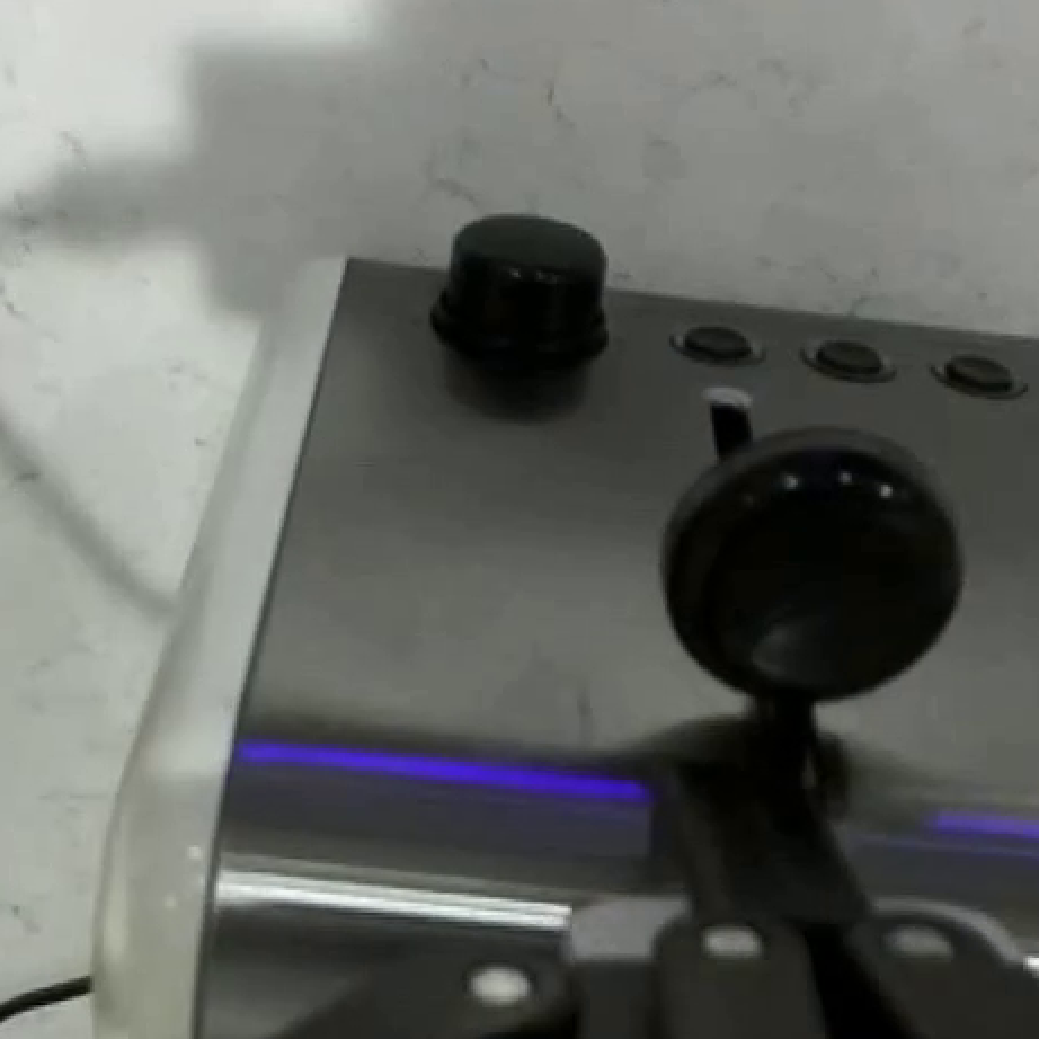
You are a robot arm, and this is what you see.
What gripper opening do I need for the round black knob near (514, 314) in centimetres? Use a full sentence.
The round black knob near (514, 314) has a width of 2.6 centimetres.
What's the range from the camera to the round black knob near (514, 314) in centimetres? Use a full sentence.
The round black knob near (514, 314) appears at a camera distance of 26.2 centimetres.
